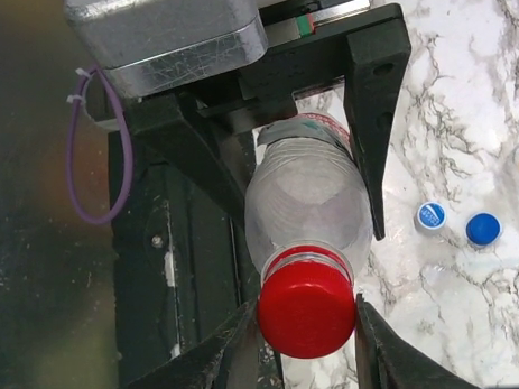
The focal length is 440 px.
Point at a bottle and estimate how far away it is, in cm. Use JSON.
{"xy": [308, 222], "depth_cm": 17.5}
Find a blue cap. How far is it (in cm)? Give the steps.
Pixel: (483, 230)
Edge pixels: (466, 229), (500, 229)
Size in the image = 500 − 466 = 34 px
Actual size ≈ 3.2 cm
Depth = focal length × actual size ÷ size in the image = 440 × 3.2 ÷ 34 = 41.4 cm
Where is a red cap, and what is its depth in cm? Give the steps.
Pixel: (306, 303)
Edge pixels: (306, 260), (306, 358)
Size in the image = 358 − 260 = 98 px
Actual size ≈ 3.2 cm
Depth = focal length × actual size ÷ size in the image = 440 × 3.2 ÷ 98 = 14.4 cm
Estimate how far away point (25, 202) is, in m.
0.473
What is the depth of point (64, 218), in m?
0.466
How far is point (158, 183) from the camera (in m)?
0.468
